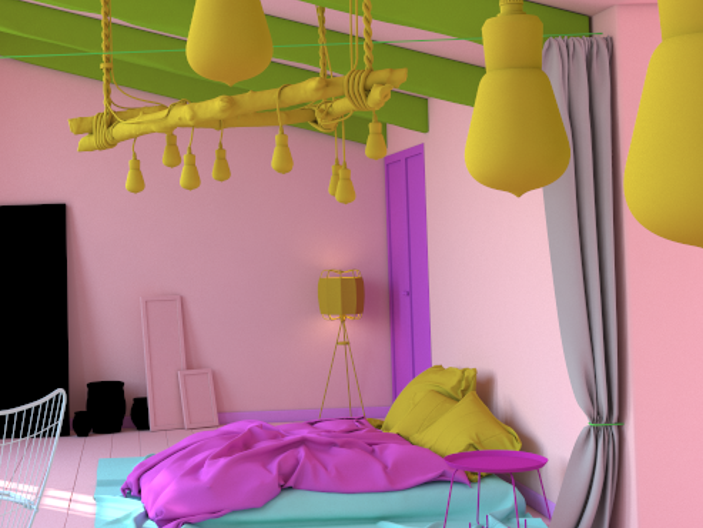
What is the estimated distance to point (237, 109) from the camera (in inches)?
230

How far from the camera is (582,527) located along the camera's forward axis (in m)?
6.92

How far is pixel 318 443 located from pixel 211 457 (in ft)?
2.29

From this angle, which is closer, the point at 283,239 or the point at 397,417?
the point at 397,417

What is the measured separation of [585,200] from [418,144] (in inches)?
178

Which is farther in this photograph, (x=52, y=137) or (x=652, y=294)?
(x=52, y=137)

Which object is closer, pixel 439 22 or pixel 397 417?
pixel 439 22

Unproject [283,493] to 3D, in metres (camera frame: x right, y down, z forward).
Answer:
(-0.43, 1.42, 7.95)

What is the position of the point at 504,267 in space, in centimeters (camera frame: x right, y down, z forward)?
(103, 2, 884)

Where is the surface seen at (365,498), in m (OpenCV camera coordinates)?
(0.08, 1.45, 7.98)

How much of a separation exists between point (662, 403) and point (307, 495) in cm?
231

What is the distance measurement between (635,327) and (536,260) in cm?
148

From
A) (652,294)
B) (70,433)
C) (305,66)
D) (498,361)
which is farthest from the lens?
(70,433)

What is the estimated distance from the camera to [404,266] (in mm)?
12029

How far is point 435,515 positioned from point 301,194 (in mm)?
5084

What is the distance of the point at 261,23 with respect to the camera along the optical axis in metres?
1.44

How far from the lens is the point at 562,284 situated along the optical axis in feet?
22.3

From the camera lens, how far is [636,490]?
22.2 feet

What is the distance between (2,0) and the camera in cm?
1016

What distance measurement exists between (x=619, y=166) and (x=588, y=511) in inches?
71.5

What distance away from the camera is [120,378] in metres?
12.2

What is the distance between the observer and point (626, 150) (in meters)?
6.72

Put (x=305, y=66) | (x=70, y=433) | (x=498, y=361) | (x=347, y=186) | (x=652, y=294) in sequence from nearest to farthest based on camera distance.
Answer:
(x=347, y=186), (x=652, y=294), (x=498, y=361), (x=305, y=66), (x=70, y=433)
